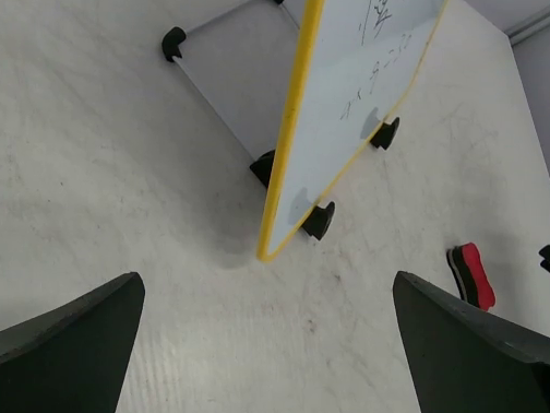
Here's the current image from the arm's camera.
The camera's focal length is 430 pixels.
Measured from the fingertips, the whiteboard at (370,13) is 145 millimetres away.
